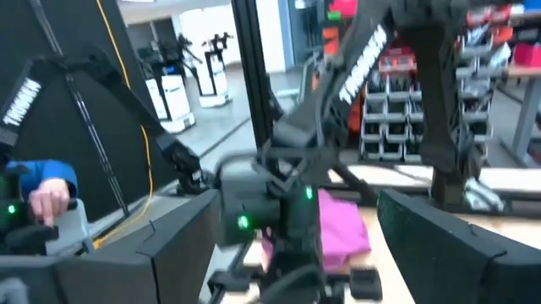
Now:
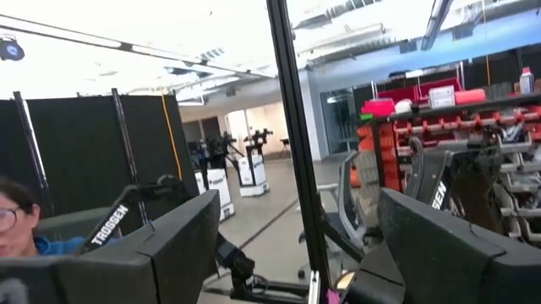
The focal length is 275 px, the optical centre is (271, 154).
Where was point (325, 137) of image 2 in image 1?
[291, 43]
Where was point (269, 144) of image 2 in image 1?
[230, 51]
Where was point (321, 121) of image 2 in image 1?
[287, 25]
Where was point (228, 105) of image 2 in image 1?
[182, 2]
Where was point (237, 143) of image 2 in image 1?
[193, 47]
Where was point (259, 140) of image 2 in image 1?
[219, 45]
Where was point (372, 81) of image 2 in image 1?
out of view
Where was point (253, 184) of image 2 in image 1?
[214, 94]
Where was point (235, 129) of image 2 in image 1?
[191, 31]
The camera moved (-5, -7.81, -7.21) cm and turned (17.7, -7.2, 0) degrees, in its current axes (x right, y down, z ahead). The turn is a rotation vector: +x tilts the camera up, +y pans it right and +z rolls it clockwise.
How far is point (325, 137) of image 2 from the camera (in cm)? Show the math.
Match in image 1: (291, 43)
Lens distortion: small
With the camera's turn undone = (291, 43) rotated by (-17.7, 7.2, 0) degrees = (324, 133)
Parallax in y = 133 - 137 = -4 px, too small to triangulate
Depth by eye ≈ 524.1 cm
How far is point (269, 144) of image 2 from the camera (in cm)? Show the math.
Match in image 1: (230, 51)
Lens distortion: small
With the camera's turn undone = (230, 51) rotated by (-17.7, 7.2, 0) degrees = (267, 141)
Parallax in y = 141 - 144 = -3 px, too small to triangulate
Depth by eye ≈ 521.5 cm
